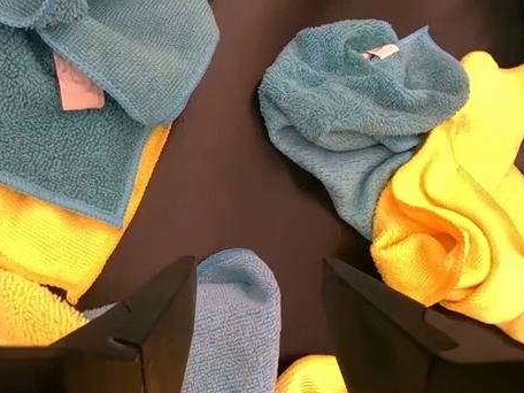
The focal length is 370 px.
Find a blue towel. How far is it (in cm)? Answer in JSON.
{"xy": [352, 107], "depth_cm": 22.9}
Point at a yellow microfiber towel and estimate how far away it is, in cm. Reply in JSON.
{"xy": [476, 249], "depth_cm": 22.9}
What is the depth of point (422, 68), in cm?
27.4
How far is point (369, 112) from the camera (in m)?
0.227
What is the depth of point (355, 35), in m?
0.266
